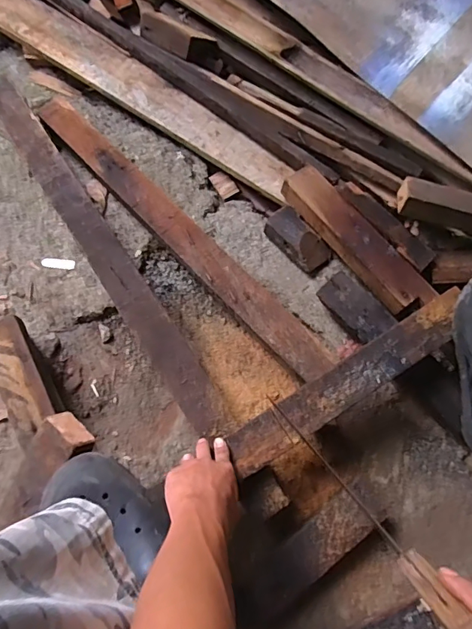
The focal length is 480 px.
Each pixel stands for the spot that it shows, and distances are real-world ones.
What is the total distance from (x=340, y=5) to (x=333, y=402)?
700 millimetres

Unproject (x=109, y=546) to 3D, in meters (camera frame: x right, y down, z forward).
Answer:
(-0.105, 0.192, 0.398)

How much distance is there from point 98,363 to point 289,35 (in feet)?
2.28

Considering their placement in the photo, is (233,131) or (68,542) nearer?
(68,542)

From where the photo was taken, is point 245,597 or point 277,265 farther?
point 277,265

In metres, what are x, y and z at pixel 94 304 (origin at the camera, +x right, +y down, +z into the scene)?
(-0.247, -0.017, 0.838)

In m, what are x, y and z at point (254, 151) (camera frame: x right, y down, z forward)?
(0.035, -0.299, 0.880)

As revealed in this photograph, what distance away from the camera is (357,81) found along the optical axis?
852mm

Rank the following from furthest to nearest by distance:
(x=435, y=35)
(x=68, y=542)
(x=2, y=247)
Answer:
(x=2, y=247) → (x=435, y=35) → (x=68, y=542)

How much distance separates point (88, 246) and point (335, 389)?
442 mm

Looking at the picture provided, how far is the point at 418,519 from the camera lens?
724 mm

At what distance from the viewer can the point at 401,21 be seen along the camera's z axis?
81.4cm

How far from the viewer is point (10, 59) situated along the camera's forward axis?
1018 mm

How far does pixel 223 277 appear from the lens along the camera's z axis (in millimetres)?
789

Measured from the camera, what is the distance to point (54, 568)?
336mm

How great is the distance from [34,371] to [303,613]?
532mm

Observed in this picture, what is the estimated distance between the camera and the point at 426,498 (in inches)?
28.97

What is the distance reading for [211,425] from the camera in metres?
0.68

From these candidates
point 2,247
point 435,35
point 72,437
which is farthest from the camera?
point 2,247

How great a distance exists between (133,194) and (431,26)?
0.57 m

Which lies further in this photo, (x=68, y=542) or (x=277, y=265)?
(x=277, y=265)

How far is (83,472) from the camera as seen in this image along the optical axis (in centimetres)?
54.5

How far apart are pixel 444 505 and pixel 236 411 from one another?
34.8 centimetres
